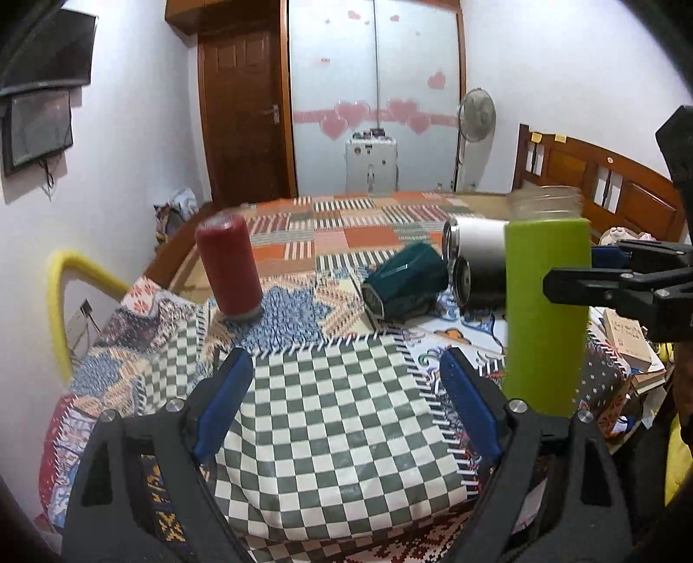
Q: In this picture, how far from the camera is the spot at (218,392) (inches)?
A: 3.0 in
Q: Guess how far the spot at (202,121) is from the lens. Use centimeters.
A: 204.7 cm
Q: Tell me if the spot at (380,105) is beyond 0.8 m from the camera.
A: yes
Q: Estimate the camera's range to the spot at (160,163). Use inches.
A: 59.0 in
